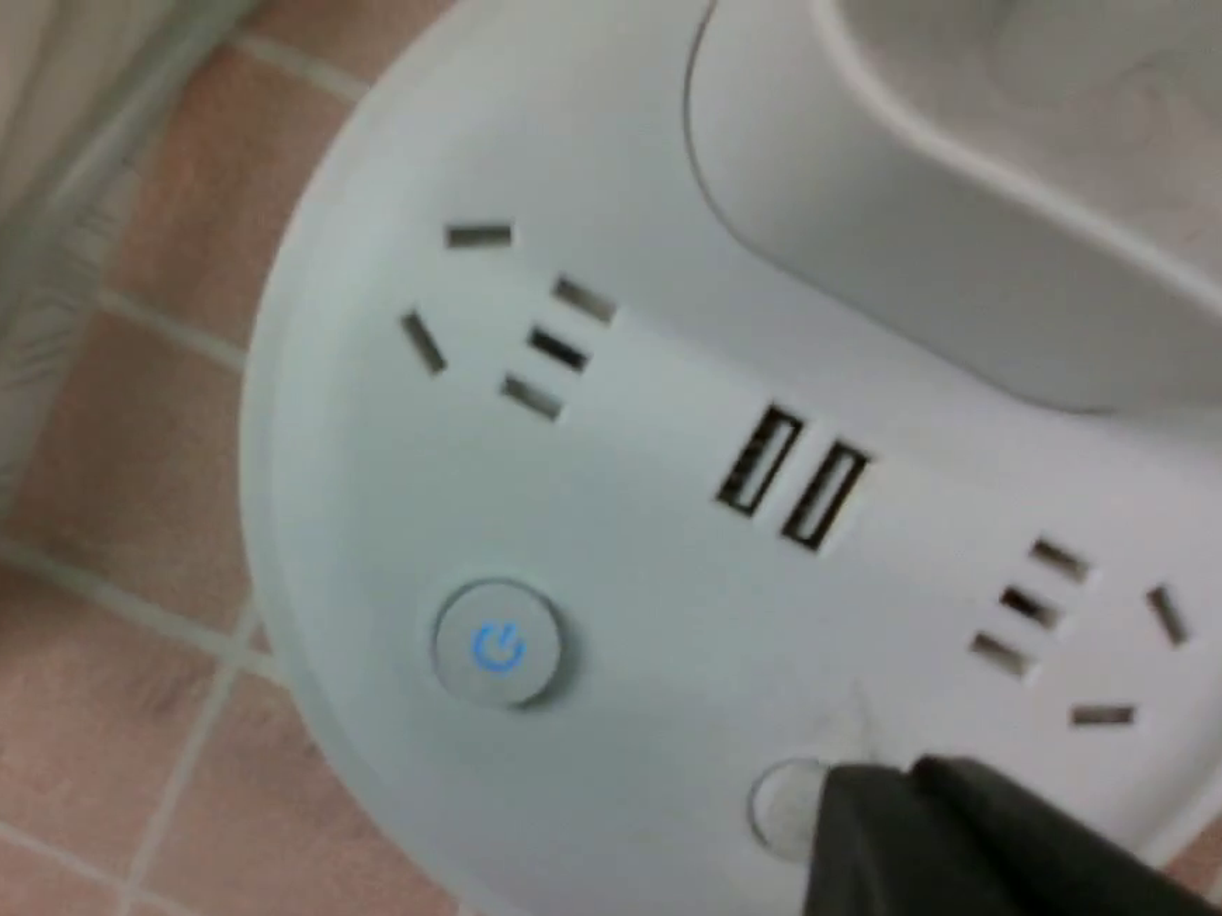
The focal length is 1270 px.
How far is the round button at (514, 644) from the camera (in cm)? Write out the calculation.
True size ≈ 1.5 cm
Edges: (434, 644), (561, 644)
Size in the image = 561 - 434 = 127 px
Depth = focal length × true size / size in the image = 1270 × 1.5 / 127 = 15.0 cm
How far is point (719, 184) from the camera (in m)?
0.14
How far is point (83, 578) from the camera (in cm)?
18.6
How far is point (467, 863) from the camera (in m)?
0.16
